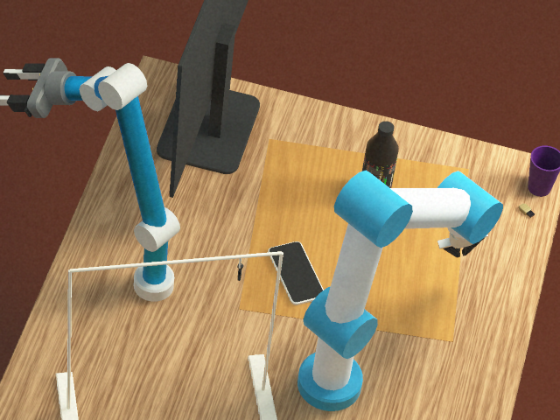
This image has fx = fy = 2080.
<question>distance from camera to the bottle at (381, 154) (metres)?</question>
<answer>Roughly 4.02m</answer>
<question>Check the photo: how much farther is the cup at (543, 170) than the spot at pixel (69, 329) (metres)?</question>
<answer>Roughly 0.55m</answer>
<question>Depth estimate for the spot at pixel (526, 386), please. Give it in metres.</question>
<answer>Roughly 5.02m</answer>
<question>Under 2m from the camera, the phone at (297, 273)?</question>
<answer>No</answer>
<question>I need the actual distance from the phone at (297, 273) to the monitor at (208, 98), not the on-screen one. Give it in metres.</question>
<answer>Roughly 0.40m</answer>
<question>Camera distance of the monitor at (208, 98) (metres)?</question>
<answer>Roughly 4.09m</answer>
